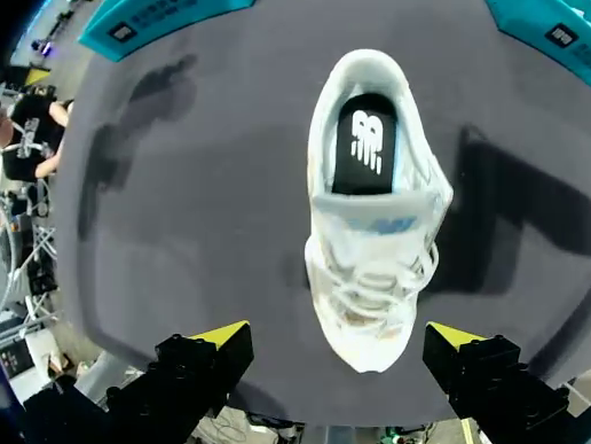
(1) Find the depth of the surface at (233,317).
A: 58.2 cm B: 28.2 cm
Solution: B
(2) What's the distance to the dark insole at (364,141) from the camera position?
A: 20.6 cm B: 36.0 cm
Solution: A
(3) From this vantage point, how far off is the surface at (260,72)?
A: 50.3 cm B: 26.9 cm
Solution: B
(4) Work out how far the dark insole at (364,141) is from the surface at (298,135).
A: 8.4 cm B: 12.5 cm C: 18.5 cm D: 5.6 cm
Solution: A
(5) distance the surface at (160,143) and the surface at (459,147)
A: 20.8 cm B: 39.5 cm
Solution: B
